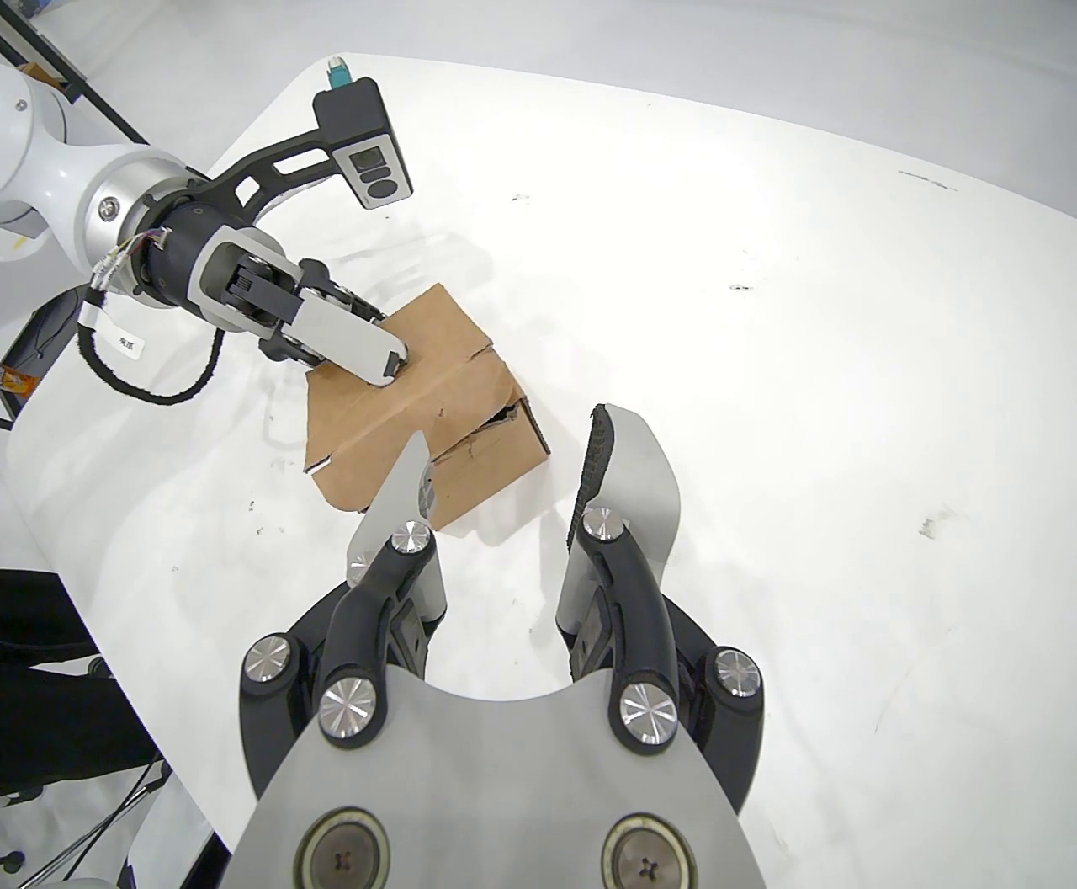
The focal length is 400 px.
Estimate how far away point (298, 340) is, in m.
0.165
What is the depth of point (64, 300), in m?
1.118
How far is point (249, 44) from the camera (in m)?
1.991
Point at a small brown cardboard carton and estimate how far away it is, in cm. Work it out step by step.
Position in the image: (454, 390)
Opposite edges: (318, 485), (504, 364)
Size in pixels = sqrt((504 - 318)^2 + (485 - 364)^2) = 222 px
Real size: about 8.5 cm
Distance = focal length * real size / size in pixels = 400 * 8.5 / 222 = 15.3 cm
